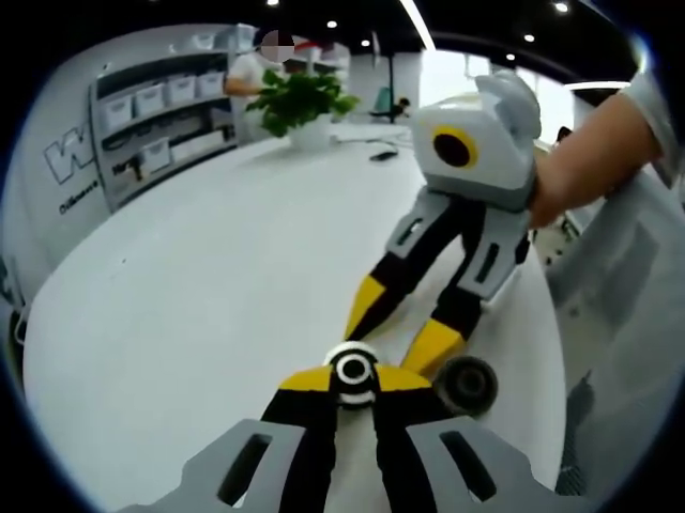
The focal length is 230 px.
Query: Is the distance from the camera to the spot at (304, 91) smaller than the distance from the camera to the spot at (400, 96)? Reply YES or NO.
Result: YES
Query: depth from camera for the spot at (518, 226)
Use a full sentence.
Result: The camera is separated from the spot at (518, 226) by 10.8 cm.
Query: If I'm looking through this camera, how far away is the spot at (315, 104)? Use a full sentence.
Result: The image puts the spot at (315, 104) at a depth of 56.4 cm.
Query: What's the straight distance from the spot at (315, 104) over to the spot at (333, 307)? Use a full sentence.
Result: As the crow flies, the spot at (315, 104) to the spot at (333, 307) is 64.8 cm.
